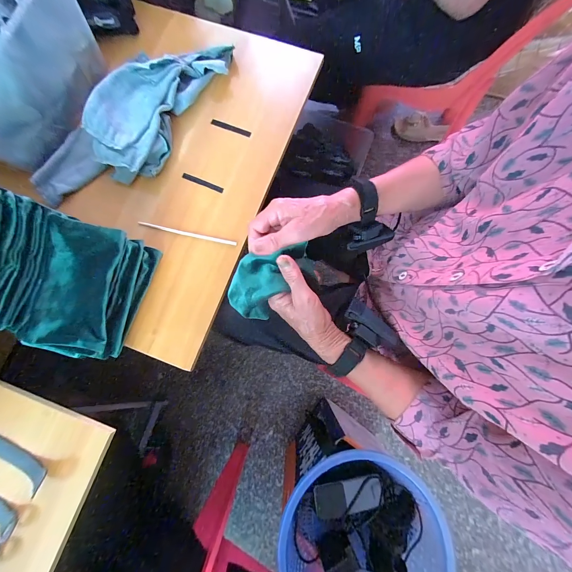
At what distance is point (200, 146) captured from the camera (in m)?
0.450

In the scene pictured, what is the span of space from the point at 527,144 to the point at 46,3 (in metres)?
0.637

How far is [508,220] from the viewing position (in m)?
0.237

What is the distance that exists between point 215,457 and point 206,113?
2.971ft

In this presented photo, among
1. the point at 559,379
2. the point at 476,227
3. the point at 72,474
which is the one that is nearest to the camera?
the point at 559,379

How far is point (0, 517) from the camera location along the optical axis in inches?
12.66

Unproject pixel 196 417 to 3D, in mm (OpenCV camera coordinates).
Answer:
(-288, 423, 837)

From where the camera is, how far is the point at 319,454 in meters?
0.547

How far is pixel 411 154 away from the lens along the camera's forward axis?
990mm

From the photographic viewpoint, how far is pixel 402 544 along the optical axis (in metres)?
0.449

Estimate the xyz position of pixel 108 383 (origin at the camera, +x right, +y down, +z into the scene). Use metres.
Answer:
(-0.517, 0.283, 0.757)

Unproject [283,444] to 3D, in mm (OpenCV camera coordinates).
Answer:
(-7, 492, 810)

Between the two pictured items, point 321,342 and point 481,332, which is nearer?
point 481,332

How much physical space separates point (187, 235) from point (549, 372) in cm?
44.4

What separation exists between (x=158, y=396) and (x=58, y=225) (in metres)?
0.640

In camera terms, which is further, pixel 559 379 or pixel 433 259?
pixel 433 259

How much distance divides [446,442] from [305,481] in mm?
262

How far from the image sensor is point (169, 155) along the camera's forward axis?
1.446 ft

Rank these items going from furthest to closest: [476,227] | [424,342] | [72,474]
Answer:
[72,474]
[424,342]
[476,227]

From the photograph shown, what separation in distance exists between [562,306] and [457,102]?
828 mm

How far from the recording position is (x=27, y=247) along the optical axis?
345mm

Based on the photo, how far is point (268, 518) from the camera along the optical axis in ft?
2.554
